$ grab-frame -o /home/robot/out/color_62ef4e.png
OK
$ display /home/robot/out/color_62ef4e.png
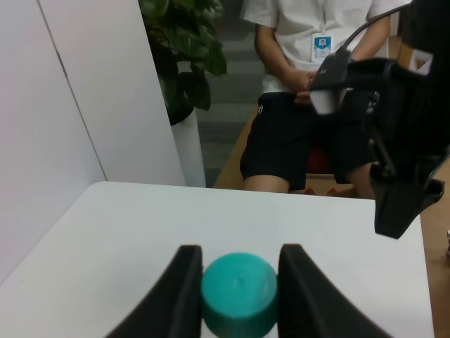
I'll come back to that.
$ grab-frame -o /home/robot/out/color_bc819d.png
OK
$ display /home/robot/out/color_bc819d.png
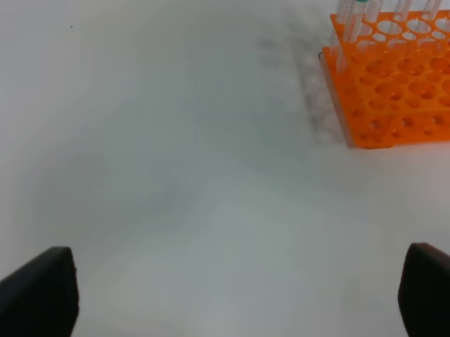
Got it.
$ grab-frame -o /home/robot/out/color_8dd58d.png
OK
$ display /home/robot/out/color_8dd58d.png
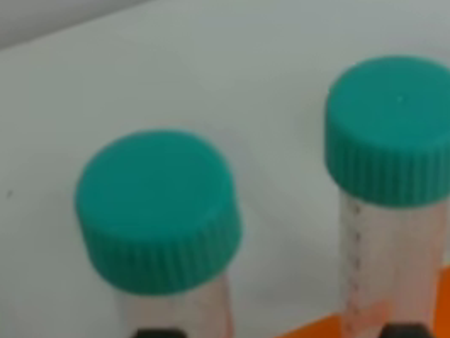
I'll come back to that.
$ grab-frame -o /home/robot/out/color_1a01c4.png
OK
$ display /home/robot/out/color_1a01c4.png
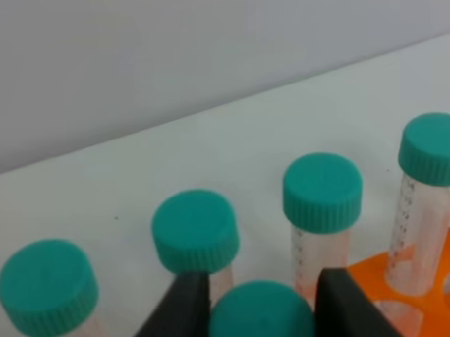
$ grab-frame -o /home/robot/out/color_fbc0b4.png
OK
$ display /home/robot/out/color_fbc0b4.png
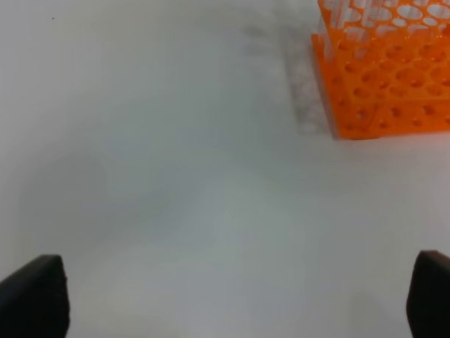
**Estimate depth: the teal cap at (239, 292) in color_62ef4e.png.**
around 10.9 cm

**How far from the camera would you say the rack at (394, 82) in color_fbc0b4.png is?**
around 38.2 cm

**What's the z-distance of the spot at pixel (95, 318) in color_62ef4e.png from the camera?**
around 55.7 cm

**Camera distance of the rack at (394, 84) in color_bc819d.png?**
around 38.7 cm

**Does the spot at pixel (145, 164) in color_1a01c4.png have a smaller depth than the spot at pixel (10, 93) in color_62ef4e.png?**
yes

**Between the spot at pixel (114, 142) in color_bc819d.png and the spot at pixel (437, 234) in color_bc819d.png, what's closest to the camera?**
the spot at pixel (437, 234) in color_bc819d.png

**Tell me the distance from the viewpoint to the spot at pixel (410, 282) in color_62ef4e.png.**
around 53.8 cm

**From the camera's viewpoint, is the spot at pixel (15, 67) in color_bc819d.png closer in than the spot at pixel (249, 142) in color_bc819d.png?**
no

